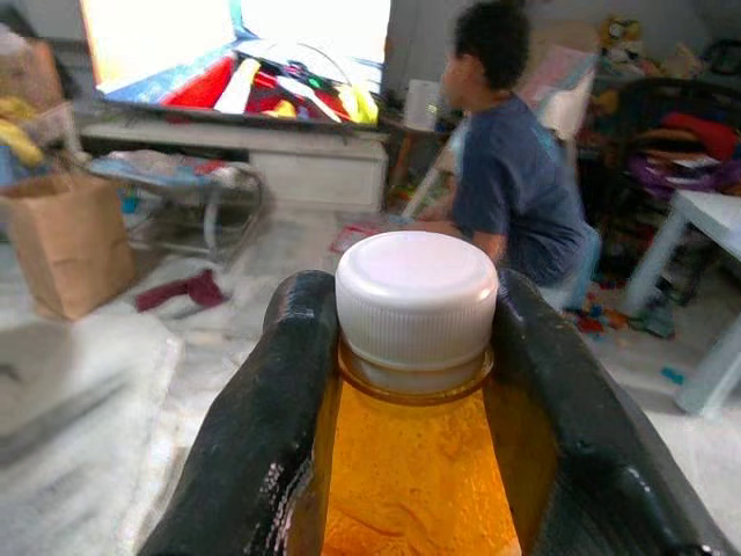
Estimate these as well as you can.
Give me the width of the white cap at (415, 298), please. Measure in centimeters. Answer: 2.6 cm
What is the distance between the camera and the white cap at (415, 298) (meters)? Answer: 0.071 m
